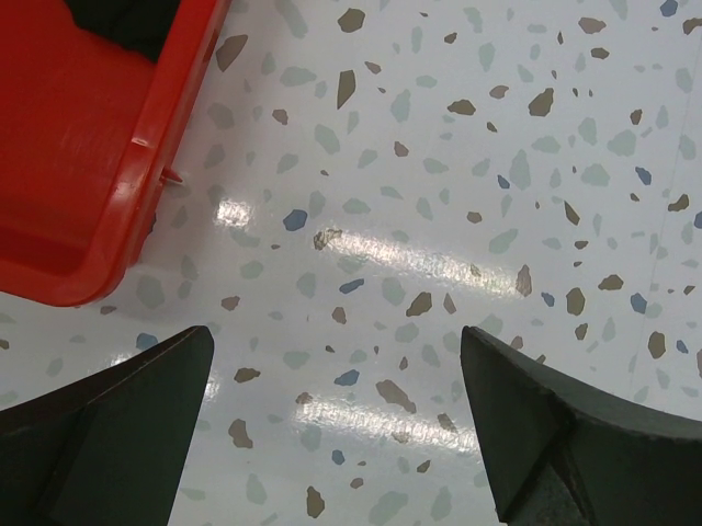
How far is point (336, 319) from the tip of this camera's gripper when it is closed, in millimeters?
119

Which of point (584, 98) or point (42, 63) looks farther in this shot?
point (584, 98)

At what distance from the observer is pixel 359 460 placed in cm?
26.6

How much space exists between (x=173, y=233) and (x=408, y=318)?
153mm

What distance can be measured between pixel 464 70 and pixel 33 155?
268 mm

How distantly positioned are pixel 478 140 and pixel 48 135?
261mm

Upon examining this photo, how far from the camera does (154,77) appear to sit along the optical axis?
18.1 centimetres

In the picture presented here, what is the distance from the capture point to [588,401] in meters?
0.082

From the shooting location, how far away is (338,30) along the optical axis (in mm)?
272

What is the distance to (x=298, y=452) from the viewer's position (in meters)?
0.261

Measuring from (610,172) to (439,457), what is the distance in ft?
0.750

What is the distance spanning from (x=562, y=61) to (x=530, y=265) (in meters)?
0.145

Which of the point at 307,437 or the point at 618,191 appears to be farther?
the point at 618,191

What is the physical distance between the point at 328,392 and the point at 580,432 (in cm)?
20.8

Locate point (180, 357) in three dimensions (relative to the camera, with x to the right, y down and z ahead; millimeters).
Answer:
(-50, 26, 121)

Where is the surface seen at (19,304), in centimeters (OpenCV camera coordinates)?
(-19.3, 2.1, 24.0)

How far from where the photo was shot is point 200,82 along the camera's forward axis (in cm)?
25.1

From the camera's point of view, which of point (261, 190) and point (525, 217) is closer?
point (261, 190)

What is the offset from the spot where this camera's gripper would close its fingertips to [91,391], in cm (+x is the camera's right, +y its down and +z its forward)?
(-4.7, 0.2, -6.0)

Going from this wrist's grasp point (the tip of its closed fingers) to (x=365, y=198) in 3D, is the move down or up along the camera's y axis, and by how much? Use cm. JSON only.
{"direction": "up", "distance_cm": 6.7}

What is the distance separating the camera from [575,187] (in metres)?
0.294

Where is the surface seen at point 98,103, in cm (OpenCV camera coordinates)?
(-15.1, -9.5, 24.5)

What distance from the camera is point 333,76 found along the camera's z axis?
0.271 metres

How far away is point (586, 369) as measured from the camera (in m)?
0.292

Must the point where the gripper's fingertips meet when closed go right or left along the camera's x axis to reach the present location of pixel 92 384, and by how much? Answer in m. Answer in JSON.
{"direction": "left", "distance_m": 0.050}
